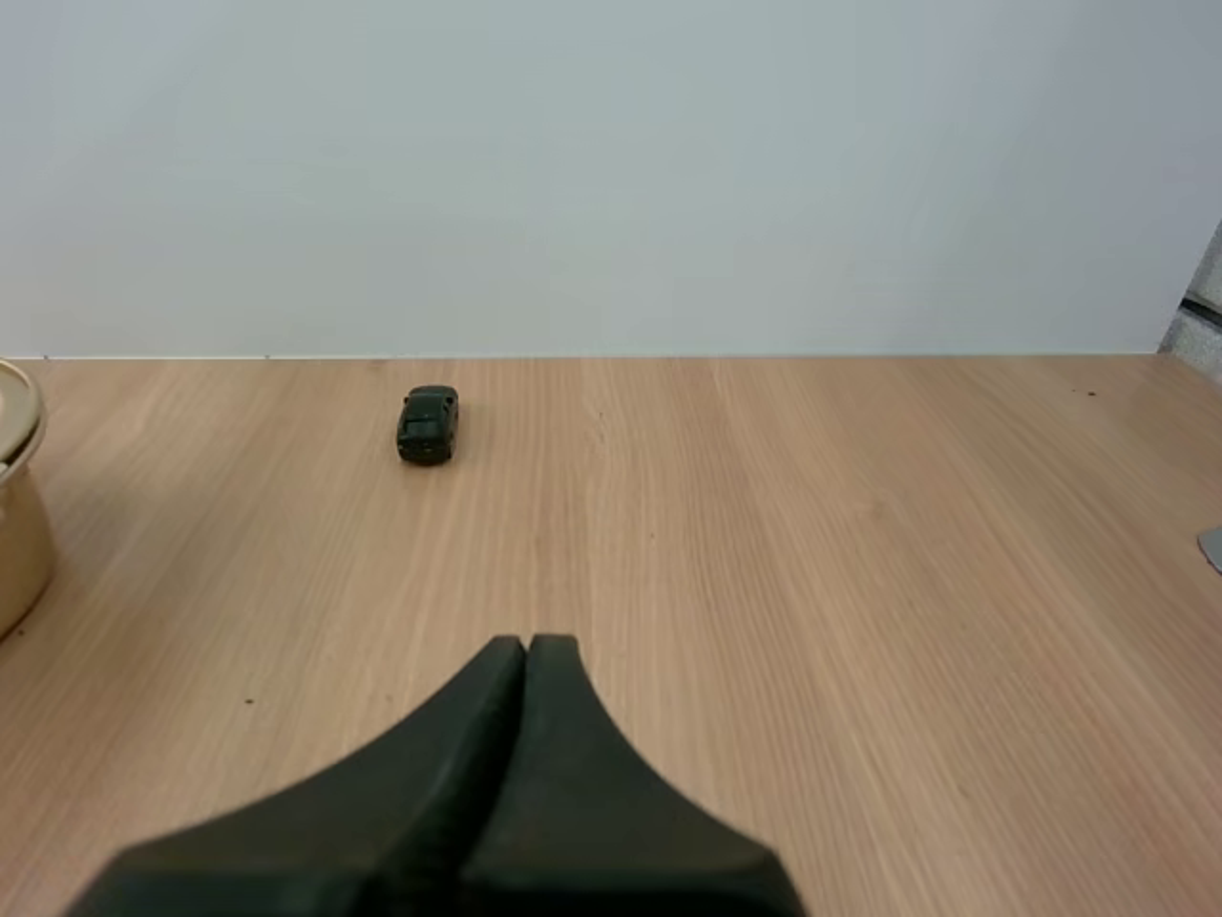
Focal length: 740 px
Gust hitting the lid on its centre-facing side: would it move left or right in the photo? left
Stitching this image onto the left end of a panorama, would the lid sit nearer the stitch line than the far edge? no
